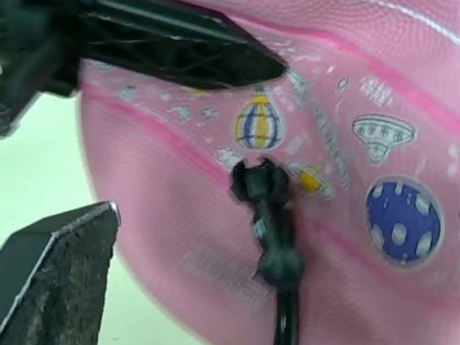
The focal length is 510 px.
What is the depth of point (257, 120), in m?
0.190
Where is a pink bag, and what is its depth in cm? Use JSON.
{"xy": [418, 104], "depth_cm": 15.6}
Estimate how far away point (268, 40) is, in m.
0.180
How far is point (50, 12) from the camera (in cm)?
16.7
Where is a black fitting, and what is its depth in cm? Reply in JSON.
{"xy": [260, 186], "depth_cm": 17.0}
